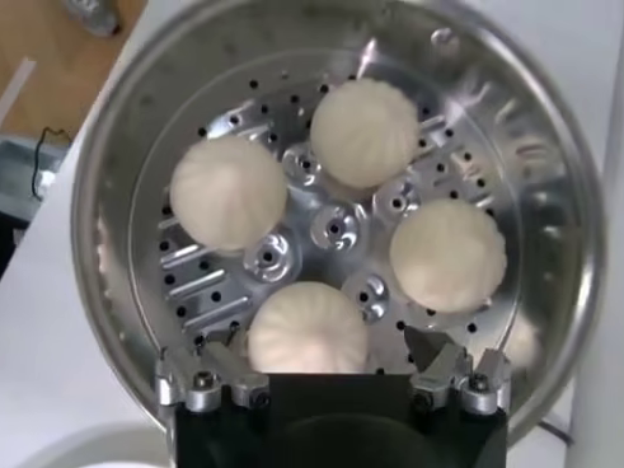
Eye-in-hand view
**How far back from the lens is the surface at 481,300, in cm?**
Roughly 27.1 centimeters

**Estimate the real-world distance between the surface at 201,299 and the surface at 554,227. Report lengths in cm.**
Roughly 22.7 centimeters

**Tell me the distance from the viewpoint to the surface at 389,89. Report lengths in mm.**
Roughly 282 millimeters

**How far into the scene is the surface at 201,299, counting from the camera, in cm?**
Roughly 27.9 centimeters

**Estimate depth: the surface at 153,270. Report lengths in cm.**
Roughly 27.6 centimeters

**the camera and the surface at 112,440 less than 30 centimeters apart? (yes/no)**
No

